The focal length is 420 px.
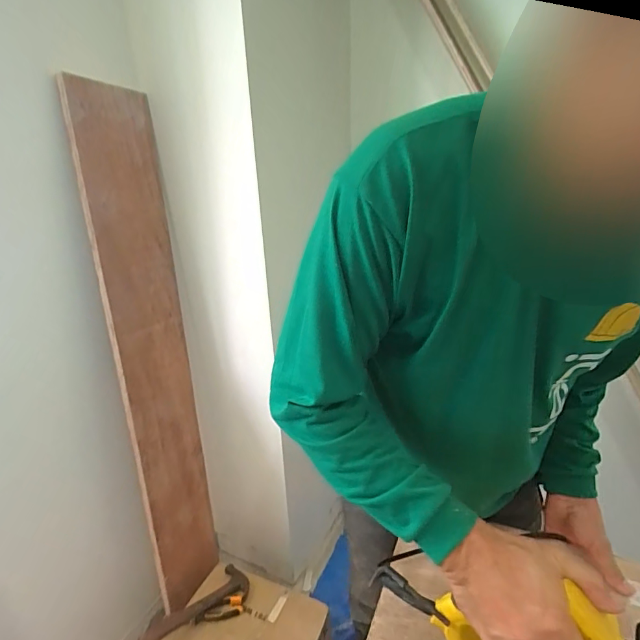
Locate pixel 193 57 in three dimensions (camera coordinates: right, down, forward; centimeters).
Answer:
(-30.9, -64.2, 102.7)

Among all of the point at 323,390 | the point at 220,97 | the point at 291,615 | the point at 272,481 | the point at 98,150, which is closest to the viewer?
the point at 323,390

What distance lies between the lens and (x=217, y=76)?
101.6 centimetres

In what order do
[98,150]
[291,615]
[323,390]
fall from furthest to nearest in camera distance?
[291,615]
[98,150]
[323,390]

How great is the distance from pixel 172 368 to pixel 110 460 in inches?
10.55

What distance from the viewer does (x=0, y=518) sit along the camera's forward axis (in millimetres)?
829

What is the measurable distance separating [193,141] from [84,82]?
292 mm

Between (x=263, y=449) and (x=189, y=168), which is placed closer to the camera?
(x=189, y=168)

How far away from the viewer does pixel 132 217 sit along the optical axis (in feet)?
3.370

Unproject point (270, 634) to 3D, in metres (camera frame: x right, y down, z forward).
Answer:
(-0.129, 0.827, 1.104)

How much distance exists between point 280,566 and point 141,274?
1104 mm

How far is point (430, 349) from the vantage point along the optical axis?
1.460 feet

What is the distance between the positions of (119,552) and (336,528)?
2.728ft

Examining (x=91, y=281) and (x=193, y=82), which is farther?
(x=193, y=82)

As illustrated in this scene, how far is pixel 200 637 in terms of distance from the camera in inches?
42.67

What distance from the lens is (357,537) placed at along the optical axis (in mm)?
818

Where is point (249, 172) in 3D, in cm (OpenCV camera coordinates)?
(-17.8, -37.2, 106.1)

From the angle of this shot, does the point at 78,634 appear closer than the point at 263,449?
Yes

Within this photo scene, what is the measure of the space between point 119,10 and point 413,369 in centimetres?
118.3

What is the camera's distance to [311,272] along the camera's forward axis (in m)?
0.457

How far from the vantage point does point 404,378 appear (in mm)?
495

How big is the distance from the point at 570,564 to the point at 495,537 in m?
0.069

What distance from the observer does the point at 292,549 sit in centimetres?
152.2
